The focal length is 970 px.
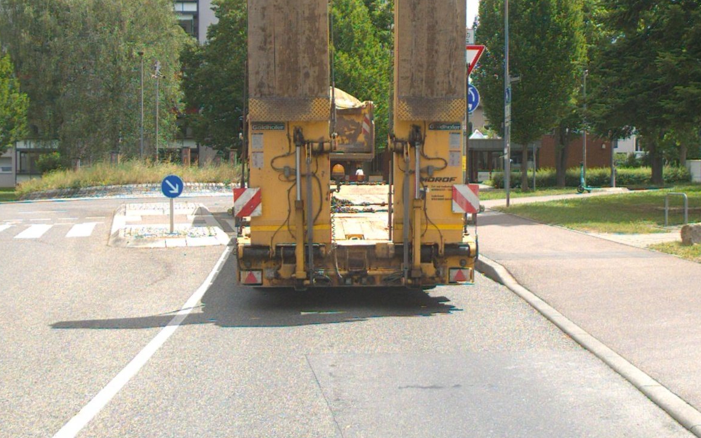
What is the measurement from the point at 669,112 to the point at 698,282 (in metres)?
13.7

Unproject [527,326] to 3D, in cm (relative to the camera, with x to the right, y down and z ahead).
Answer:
(168, 97, 935)

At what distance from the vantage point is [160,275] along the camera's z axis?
13.4 meters

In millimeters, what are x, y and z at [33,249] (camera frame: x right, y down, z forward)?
(-5661, 510, 17334)

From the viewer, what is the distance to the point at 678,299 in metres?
10.4

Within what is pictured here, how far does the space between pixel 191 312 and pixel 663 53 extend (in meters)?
15.9

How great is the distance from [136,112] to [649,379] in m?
56.2

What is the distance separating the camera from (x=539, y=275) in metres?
12.6

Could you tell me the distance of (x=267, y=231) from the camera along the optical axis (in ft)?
32.7

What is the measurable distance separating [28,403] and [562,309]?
5.77 metres

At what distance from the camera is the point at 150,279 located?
12.9 meters

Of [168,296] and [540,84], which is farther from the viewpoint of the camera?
[540,84]

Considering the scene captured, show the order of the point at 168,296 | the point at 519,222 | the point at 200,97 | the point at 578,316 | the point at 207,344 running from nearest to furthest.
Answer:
the point at 207,344
the point at 578,316
the point at 168,296
the point at 519,222
the point at 200,97

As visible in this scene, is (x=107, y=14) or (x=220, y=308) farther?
(x=107, y=14)

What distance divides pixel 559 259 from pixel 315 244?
5.31 meters

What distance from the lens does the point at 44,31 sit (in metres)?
61.6

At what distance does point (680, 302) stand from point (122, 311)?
583 centimetres

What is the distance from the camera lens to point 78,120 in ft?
196

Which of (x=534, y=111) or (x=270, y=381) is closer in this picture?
(x=270, y=381)

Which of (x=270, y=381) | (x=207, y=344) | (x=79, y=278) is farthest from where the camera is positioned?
(x=79, y=278)

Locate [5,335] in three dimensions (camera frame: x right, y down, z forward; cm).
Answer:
(-309, 100, 871)

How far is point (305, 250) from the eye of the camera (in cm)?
987

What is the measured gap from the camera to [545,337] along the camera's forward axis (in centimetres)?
887
